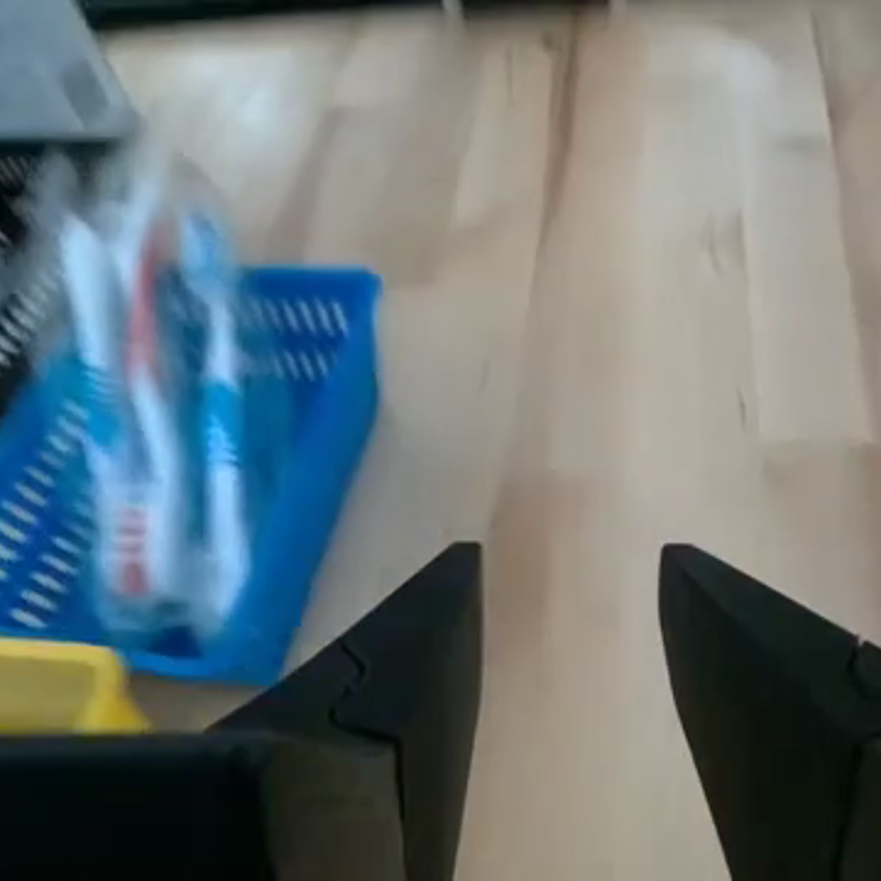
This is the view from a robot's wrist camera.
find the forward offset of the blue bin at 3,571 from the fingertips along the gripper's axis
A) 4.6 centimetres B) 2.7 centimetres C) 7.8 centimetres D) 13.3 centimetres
D) 13.3 centimetres

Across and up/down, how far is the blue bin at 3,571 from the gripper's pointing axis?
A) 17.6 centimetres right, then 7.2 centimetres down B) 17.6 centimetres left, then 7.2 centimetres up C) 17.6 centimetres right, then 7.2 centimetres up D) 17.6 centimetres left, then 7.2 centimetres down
D) 17.6 centimetres left, then 7.2 centimetres down

